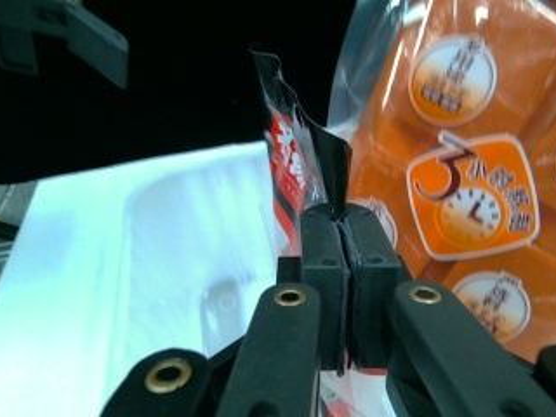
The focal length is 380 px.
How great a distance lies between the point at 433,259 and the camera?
0.562ft

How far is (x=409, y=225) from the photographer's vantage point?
0.564 ft

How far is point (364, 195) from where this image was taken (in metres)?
0.180

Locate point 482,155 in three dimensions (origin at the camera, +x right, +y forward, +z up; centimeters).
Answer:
(8.7, 15.5, 2.3)

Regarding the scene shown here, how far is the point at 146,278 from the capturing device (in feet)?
0.575

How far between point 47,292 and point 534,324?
11.53 inches

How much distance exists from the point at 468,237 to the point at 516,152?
0.041m

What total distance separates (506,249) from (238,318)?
0.154 meters

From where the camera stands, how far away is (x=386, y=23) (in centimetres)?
16.6

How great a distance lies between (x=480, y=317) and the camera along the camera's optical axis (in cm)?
16.9

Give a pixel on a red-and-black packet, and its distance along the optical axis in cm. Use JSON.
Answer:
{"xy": [299, 164], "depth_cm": 13.5}

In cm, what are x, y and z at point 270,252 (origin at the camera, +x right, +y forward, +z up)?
(-0.4, 24.7, -2.9)

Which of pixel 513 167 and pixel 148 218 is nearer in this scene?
pixel 513 167

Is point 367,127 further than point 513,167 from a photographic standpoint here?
Yes

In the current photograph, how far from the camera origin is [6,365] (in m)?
0.233

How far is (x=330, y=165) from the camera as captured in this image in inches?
4.41

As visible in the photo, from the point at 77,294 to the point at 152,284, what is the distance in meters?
0.116

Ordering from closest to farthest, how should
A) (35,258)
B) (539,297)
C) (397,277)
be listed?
(397,277) → (539,297) → (35,258)

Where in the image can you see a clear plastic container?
[188, 252]

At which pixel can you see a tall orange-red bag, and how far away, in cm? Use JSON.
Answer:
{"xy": [492, 174], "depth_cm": 15.5}
